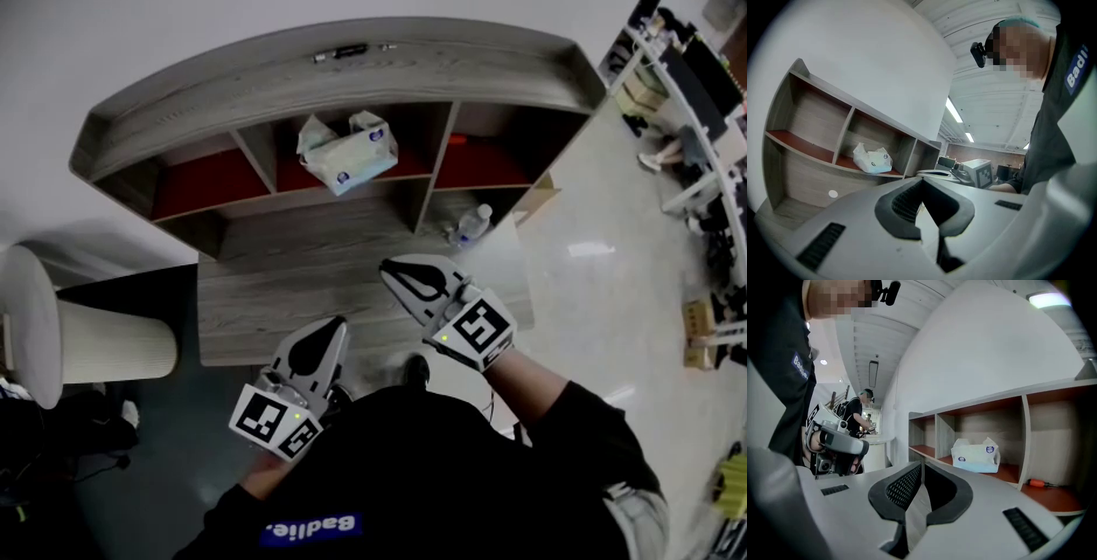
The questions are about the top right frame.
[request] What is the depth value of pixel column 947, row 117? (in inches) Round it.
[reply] about 134 in
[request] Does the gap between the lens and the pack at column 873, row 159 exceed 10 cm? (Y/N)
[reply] Y
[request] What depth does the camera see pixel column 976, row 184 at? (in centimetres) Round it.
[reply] about 15 cm
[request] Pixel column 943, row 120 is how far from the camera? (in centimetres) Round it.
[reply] about 368 cm
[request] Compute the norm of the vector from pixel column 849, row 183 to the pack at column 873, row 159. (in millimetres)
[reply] about 242 mm
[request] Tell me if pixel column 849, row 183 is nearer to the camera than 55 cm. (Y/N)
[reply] Y
